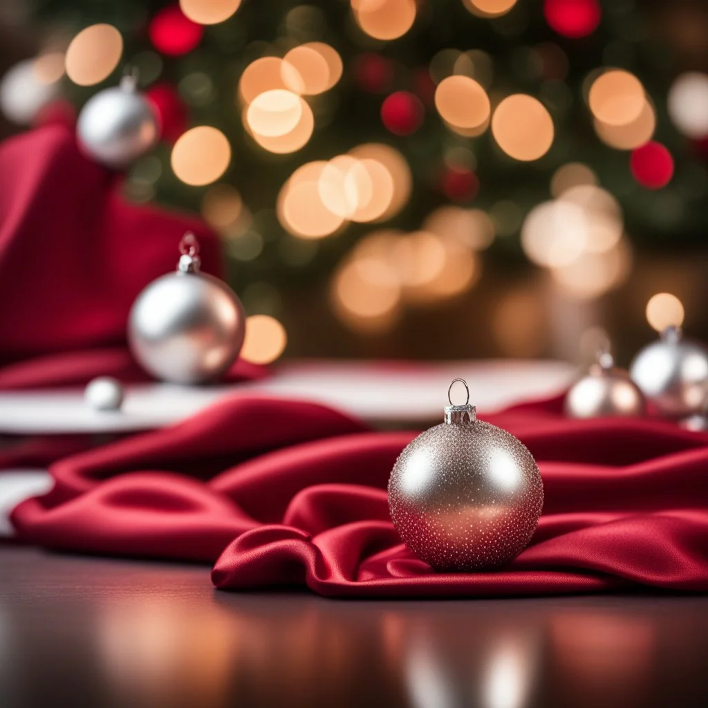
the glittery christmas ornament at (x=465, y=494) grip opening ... 3 in
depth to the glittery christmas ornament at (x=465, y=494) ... 30 in
